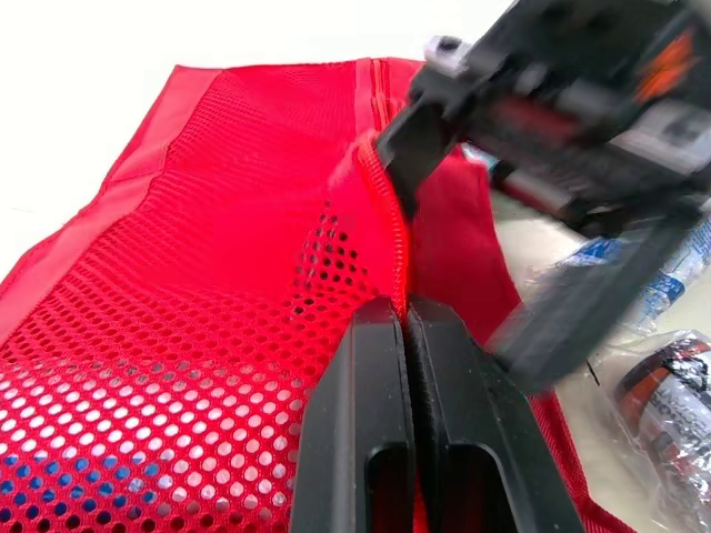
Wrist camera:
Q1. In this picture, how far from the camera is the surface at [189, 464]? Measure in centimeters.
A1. About 9.3 cm.

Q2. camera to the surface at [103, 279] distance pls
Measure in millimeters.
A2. It's about 137 mm away.

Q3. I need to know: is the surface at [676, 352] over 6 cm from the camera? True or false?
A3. True

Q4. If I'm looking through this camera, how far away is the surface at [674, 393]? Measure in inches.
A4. Around 4.7 in.

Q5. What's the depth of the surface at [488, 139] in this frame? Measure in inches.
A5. 5.1 in.

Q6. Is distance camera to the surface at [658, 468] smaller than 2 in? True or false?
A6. False

